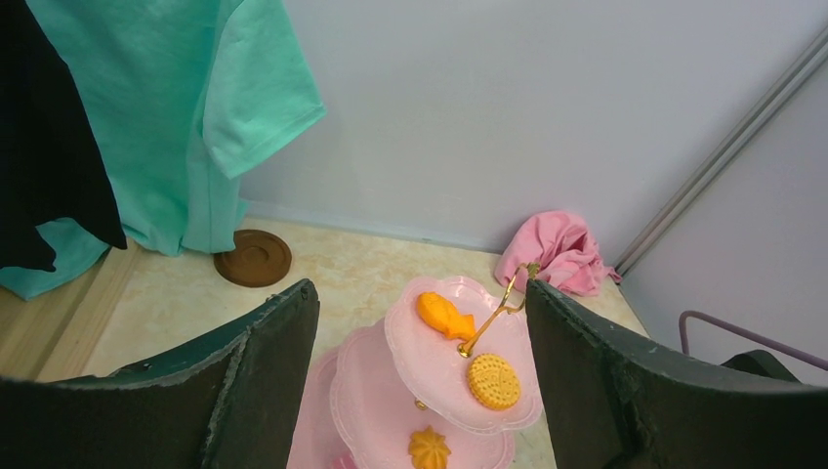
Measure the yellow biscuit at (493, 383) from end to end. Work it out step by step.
Actual size: about 4.6 cm
Opposite edges: (480, 356), (506, 408)
Size in the image = sqrt((506 - 480)^2 + (408 - 356)^2) = 58 px
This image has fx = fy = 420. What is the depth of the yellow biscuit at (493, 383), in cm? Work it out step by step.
Distance from the camera = focal length * actual size / size in the image = 420 * 4.6 / 58 = 33.3 cm
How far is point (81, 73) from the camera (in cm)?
41.6
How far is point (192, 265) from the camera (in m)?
0.59
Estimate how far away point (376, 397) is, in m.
0.42
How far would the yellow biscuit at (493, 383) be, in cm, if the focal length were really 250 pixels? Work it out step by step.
Distance from the camera = focal length * actual size / size in the image = 250 * 4.6 / 58 = 19.8 cm
